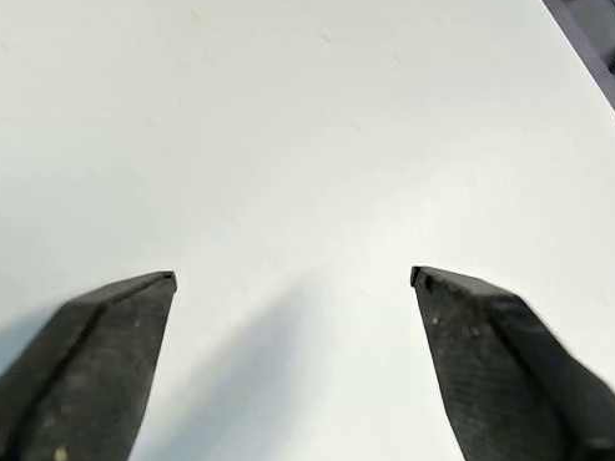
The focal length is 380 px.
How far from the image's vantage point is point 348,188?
0.15 metres

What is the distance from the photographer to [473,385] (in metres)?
0.07

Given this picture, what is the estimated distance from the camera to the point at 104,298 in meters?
0.07

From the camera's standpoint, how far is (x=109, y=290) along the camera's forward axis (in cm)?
7.5

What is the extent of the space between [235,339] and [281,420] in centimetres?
2.7

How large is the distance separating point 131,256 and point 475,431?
3.68 inches

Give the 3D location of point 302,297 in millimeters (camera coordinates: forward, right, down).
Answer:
(124, -2, 22)

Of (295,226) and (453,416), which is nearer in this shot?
(453,416)

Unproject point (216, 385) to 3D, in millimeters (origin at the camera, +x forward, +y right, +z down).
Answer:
(103, -25, 43)

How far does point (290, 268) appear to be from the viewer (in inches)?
4.97

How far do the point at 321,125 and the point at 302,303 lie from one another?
75mm

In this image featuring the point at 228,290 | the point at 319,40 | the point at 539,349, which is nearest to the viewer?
the point at 539,349

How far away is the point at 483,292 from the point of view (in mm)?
73

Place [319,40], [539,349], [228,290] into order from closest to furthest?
[539,349] → [228,290] → [319,40]

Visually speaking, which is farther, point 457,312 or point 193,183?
point 193,183

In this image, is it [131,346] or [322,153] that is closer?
[131,346]

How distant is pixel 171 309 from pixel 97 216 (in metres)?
0.03

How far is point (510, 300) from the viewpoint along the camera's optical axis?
0.07m

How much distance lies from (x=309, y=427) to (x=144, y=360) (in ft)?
0.18

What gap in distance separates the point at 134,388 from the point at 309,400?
5.4 centimetres

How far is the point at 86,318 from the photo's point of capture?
0.07 metres

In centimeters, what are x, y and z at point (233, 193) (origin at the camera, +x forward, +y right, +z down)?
(12.7, -2.5, -1.2)

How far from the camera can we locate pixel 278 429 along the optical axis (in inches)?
4.20
